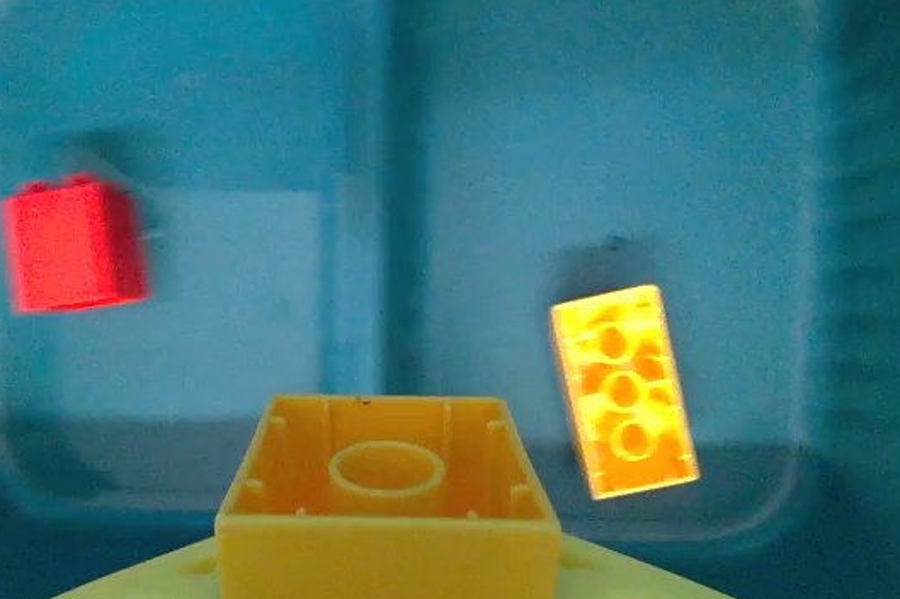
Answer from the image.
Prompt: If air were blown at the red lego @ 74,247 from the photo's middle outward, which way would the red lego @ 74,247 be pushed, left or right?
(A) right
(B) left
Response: (B)

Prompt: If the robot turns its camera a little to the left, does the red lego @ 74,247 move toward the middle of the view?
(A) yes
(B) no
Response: (A)

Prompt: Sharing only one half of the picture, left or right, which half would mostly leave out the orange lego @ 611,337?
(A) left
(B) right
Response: (A)

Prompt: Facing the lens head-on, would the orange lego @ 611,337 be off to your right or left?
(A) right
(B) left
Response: (B)

